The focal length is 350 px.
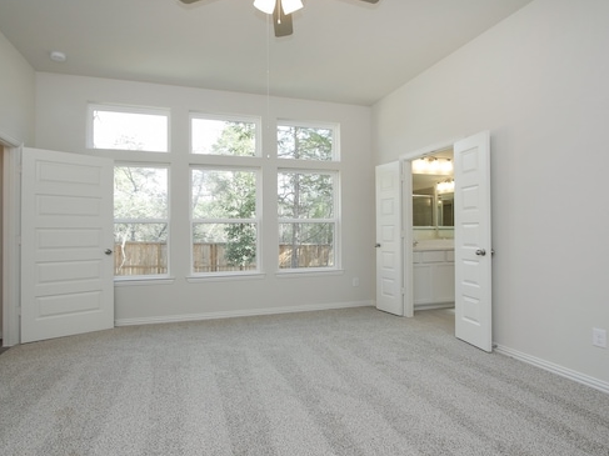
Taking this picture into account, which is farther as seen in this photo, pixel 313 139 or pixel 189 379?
pixel 313 139

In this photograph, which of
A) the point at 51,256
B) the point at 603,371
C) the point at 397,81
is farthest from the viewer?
the point at 397,81

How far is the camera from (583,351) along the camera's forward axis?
2.59m

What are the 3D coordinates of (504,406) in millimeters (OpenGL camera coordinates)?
(1232, -1104, -2201)

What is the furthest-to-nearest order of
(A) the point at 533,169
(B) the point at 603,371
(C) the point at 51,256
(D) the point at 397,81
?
(D) the point at 397,81
(C) the point at 51,256
(A) the point at 533,169
(B) the point at 603,371

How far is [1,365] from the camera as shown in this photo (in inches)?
114

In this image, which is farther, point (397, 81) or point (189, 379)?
point (397, 81)

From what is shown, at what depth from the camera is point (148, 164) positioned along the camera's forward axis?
431 centimetres

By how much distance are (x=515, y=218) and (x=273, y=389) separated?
2.46m

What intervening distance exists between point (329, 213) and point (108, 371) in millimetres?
3326

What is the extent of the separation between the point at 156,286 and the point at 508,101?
4185mm

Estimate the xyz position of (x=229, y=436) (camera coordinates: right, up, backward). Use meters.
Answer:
(-0.40, -1.11, -1.88)

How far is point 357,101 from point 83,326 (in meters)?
4.43

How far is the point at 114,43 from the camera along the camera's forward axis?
334 cm

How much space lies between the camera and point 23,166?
11.4 ft

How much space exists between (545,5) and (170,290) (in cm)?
460

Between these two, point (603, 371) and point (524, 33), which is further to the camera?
point (524, 33)

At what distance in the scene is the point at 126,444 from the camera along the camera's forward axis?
1.82 meters

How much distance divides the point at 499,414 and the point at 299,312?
2.87 meters

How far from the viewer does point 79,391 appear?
94.9 inches

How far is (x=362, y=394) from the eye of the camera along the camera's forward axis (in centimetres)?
237

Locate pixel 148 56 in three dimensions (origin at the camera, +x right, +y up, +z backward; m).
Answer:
(-1.62, 1.78, -3.62)

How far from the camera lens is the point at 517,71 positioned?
3.04 m
